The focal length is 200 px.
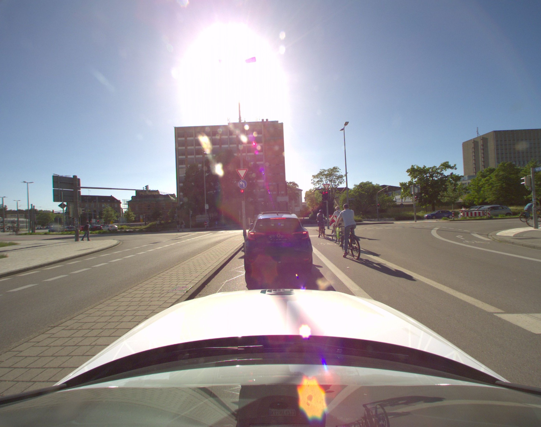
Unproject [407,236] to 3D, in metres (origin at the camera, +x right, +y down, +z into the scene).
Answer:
(7.64, 1.39, 11.64)

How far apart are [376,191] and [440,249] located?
1419 inches

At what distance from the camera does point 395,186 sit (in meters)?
71.1

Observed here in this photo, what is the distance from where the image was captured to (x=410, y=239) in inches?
425

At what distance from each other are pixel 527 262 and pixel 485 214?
79.7ft

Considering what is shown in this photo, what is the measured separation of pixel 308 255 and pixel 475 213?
28.8 metres

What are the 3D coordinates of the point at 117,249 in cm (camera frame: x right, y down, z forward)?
(-903, 210, 1163)

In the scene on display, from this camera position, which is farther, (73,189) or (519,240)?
(73,189)

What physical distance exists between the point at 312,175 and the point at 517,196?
47.9 metres

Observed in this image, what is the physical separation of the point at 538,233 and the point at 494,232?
1554 mm

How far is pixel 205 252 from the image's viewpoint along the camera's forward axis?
25.1 feet

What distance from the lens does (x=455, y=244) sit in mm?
8982

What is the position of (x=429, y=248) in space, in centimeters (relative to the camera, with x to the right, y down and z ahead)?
(629, 144, 820)

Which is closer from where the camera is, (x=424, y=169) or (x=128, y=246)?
(x=128, y=246)

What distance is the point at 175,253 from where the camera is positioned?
28.7 feet

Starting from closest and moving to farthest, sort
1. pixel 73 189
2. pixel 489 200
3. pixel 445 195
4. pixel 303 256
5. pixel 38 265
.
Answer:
pixel 303 256 < pixel 38 265 < pixel 73 189 < pixel 445 195 < pixel 489 200

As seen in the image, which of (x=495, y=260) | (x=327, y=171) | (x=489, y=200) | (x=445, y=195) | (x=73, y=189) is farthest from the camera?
(x=327, y=171)

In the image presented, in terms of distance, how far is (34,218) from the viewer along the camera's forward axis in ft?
176

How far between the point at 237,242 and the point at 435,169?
53.7m

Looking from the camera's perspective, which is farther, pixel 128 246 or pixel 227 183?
pixel 227 183

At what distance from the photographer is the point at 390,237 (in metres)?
11.5

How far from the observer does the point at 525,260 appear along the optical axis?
5997 millimetres

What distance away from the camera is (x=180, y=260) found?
6.87 meters
